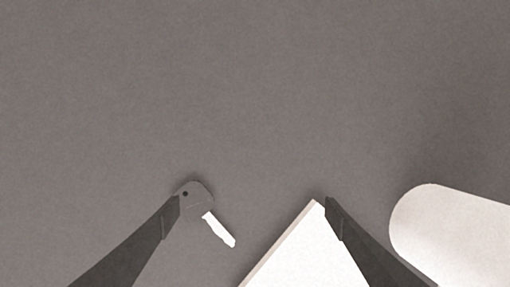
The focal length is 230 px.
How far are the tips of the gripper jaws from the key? It's 5.0 centimeters.
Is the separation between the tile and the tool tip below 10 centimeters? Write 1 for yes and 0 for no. 1
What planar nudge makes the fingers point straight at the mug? Move the gripper 12.5 centimeters right and 2.4 centimeters down.
